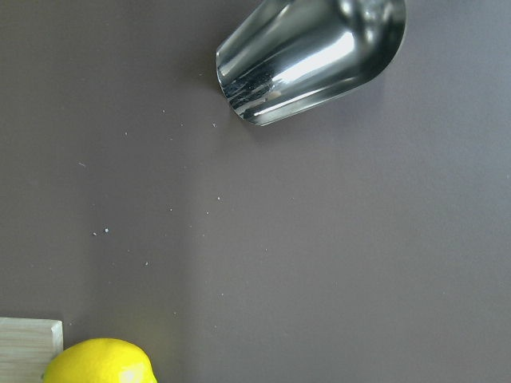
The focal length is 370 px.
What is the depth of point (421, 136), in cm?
31.9
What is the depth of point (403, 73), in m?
0.313
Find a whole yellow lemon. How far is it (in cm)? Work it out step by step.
Pixel: (101, 359)
Endpoints: (52, 360), (149, 360)
Size in the image = 149 - 52 = 97 px
True size ≈ 7.8 cm
Distance = focal length · true size / size in the image = 370 · 7.8 / 97 = 29.8 cm
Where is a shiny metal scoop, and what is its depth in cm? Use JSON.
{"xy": [299, 53], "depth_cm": 28.6}
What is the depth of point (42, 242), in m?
0.330
